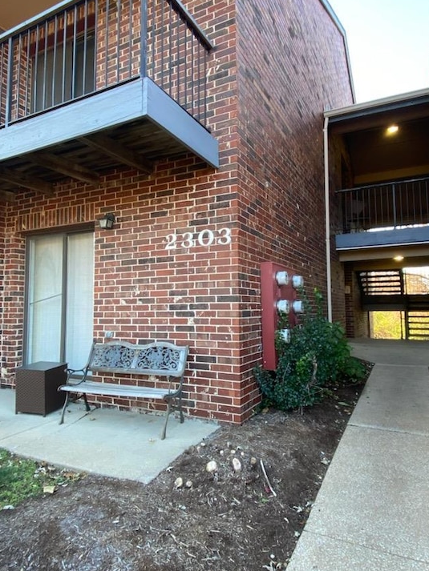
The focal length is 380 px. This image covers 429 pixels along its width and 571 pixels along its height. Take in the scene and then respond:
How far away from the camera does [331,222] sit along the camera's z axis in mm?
8877

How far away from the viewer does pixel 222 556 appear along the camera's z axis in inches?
77.4

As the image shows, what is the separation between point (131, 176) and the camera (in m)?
4.38

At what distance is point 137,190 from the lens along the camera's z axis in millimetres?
4345

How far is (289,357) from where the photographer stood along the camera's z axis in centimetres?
419

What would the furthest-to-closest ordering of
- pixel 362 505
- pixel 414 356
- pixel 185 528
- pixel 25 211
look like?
1. pixel 414 356
2. pixel 25 211
3. pixel 362 505
4. pixel 185 528

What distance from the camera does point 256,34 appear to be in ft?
15.0

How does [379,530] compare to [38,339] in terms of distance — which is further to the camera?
[38,339]

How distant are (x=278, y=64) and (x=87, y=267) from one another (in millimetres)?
3931

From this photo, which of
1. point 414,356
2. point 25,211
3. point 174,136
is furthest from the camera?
point 414,356

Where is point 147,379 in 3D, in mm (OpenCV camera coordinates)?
(-746, 1046, 4159)

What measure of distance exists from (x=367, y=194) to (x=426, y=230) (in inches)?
208

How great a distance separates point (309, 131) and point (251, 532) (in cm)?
675

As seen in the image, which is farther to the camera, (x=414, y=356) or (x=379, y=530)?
(x=414, y=356)

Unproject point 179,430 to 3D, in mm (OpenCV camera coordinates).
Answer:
(-337, 1382, 3590)

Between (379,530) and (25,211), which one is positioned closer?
(379,530)

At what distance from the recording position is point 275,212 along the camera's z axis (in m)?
4.99

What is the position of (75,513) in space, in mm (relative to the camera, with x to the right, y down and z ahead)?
(-819, 1347, 2220)

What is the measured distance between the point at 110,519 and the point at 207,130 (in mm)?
3384

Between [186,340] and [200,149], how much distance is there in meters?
1.93

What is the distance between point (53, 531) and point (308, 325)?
11.2ft

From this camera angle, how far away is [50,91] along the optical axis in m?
5.67

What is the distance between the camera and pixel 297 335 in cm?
438
